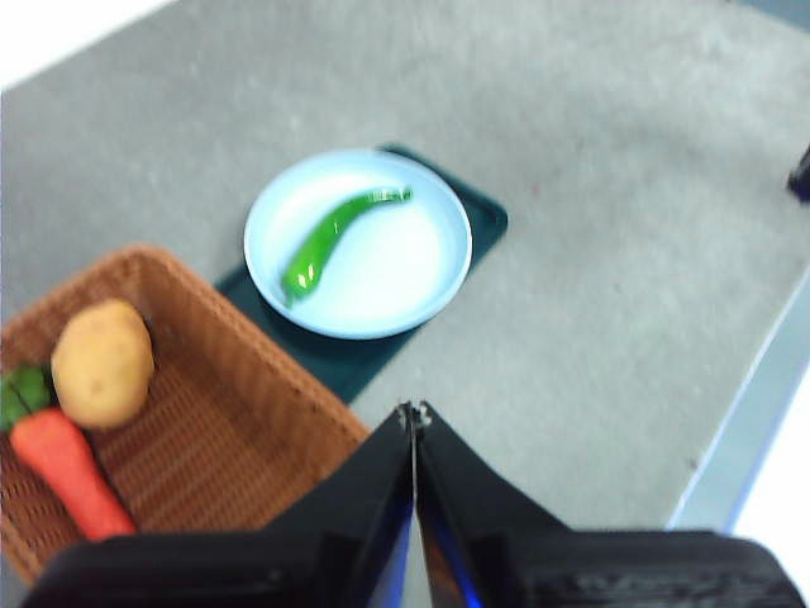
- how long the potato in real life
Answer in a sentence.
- The longest measurement of the potato is around 88 mm.
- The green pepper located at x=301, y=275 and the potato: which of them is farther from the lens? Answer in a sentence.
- Between the green pepper located at x=301, y=275 and the potato, the more distant from the lens is the green pepper.
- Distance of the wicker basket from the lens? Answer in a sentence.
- The estimated depth of the wicker basket from the camera is 431 mm.
